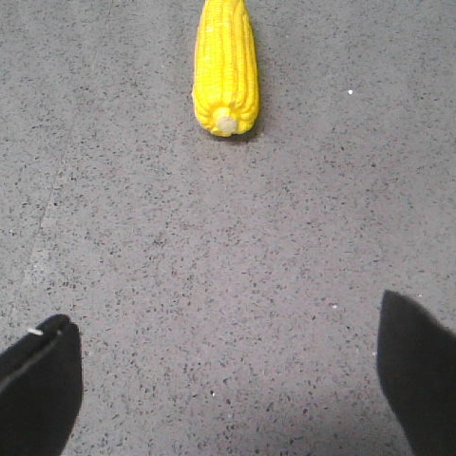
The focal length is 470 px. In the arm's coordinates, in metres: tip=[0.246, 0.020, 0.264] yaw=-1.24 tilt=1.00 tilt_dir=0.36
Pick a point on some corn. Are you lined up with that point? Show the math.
Corn: at (224, 90)
Where the gripper would land, going straight down: below the image
Error right in the image ≈ -0.007 m
Error up in the image ≈ 0.230 m
Image right, in the arm's axes = (cos(yaw), sin(yaw)) = (cos(-1.24), sin(-1.24)) = (0.325, -0.946)
Image up, in the arm's axes = (-sin(yaw), cos(yaw)) = (0.946, 0.325)
Move = error right × image right + error up × image up = -0.007 × (0.325, -0.946) + 0.230 × (0.946, 0.325) = (0.215, 0.081) m
New position = tip + move = (0.246, 0.020) + (0.215, 0.081) = (0.461, 0.101) m
Length of the move = √(0.215² + 0.081²) = 0.230 m
Lined up (within 0.02 m)? 0.230 ≥ 0.02, so no
